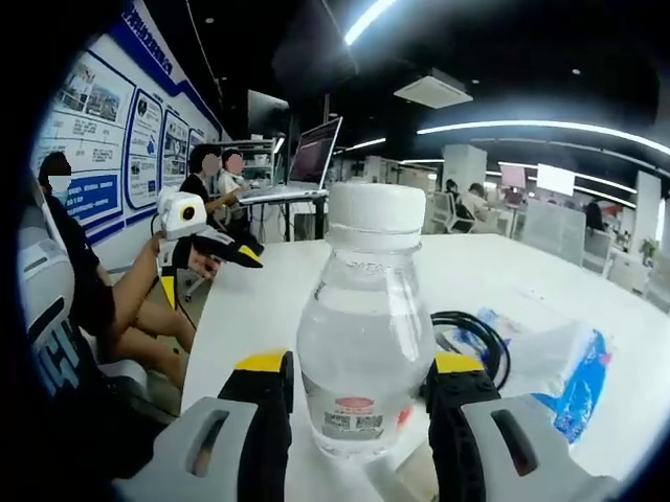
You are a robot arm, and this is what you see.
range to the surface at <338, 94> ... 130.5in.
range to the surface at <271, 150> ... 164.8in.
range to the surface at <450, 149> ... 170.3in.
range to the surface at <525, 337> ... 8.5in.
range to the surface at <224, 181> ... 72.2in.
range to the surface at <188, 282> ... 63.2in.
